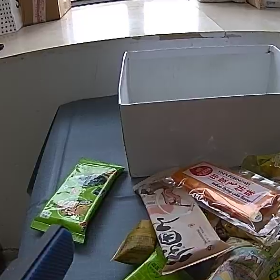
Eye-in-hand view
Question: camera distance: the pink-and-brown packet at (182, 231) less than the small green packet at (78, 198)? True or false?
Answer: True

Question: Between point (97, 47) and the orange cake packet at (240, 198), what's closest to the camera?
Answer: orange cake packet at (240, 198)

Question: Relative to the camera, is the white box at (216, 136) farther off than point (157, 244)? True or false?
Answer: True

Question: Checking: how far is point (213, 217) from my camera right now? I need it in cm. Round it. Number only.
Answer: 29

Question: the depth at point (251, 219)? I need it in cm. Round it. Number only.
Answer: 25

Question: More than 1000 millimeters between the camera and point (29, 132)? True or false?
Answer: False

